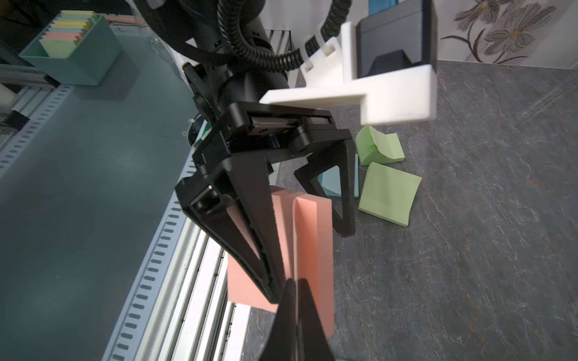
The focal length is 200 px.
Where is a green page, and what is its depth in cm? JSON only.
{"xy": [390, 186], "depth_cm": 32.9}
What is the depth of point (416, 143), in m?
0.389
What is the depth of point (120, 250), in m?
0.322
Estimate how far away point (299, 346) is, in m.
0.063
